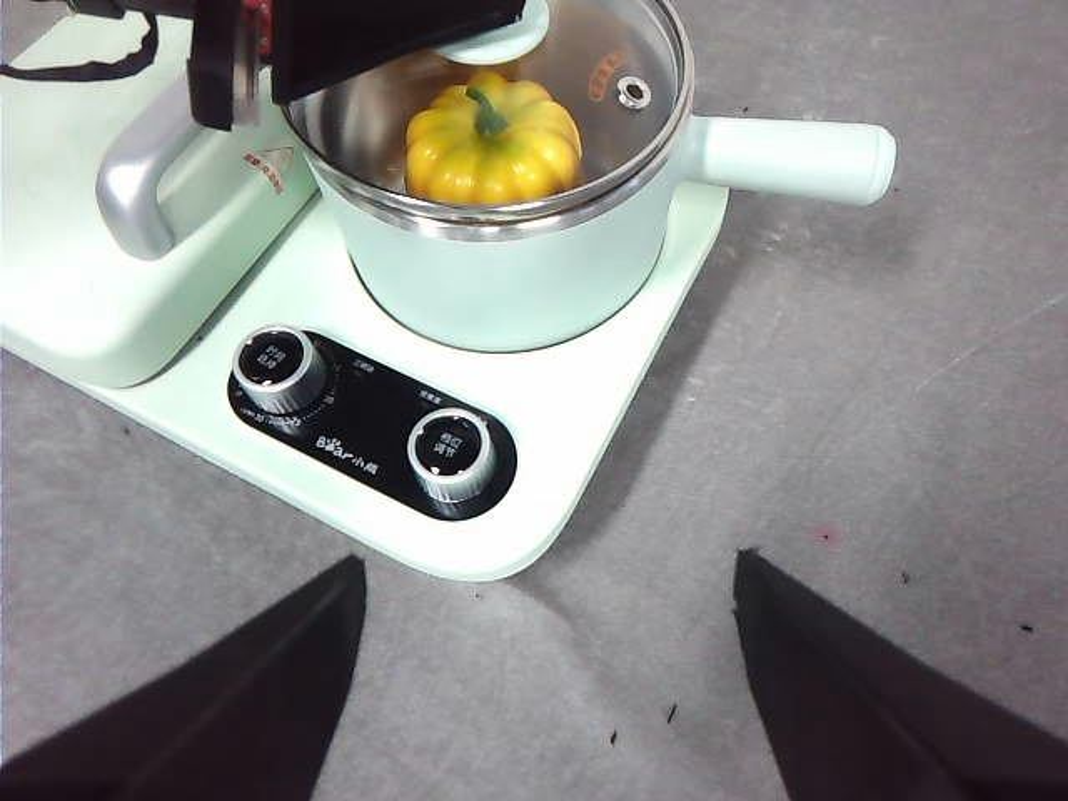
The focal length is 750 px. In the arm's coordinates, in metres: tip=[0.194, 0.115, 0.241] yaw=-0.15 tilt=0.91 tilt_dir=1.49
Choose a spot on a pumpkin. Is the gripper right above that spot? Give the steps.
Pumpkin: at (493, 141)
Going straight down, the gripper lands at: (590, 744)
Offset right in the image: about -0.034 m
Offset up in the image: about 0.222 m
Image right, in the arm's axes = (cos(yaw), sin(yaw)) = (cos(-0.15), sin(-0.15)) = (0.989, -0.149)
Image up, in the arm's axes = (-sin(yaw), cos(yaw)) = (0.149, 0.989)
Move = offset right * image right + offset up * image up = -0.034 * (0.989, -0.149) + 0.222 * (0.149, 0.989) = (-0.001, 0.225) m
Goal = tip + move = (0.194, 0.115) + (-0.001, 0.225) = (0.193, 0.340) m
Distance to move = sqrt((-0.001)^2 + 0.225^2) = 0.225 m
Lined up (within 0.02 m)? 0.225 >= 0.02, so no
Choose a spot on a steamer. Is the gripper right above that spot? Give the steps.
Steamer: at (503, 269)
Going straight down, the gripper lands at: (590, 744)
Offset right in the image: about -0.026 m
Offset up in the image: about 0.146 m
Image right, in the arm's axes = (cos(yaw), sin(yaw)) = (cos(-0.15), sin(-0.15)) = (0.989, -0.149)
Image up, in the arm's axes = (-sin(yaw), cos(yaw)) = (0.149, 0.989)
Move = offset right * image right + offset up * image up = -0.026 * (0.989, -0.149) + 0.146 * (0.149, 0.989) = (-0.004, 0.148) m
Goal = tip + move = (0.194, 0.115) + (-0.004, 0.148) = (0.190, 0.263) m
Distance to move = sqrt((-0.004)^2 + 0.148^2) = 0.148 m
Lined up (within 0.02 m)? 0.148 >= 0.02, so no
